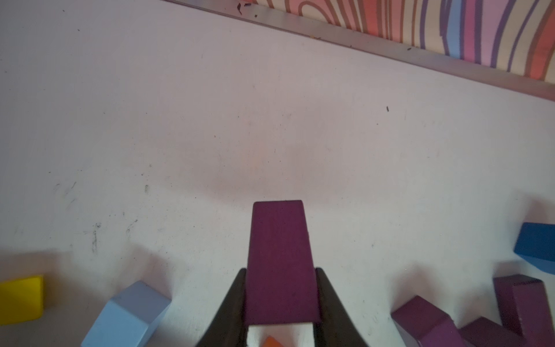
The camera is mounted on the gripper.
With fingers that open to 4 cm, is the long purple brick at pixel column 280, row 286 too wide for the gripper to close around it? no
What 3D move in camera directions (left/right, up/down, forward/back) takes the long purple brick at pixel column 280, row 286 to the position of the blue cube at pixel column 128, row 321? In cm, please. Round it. left: 9 cm; down: 4 cm; forward: 4 cm
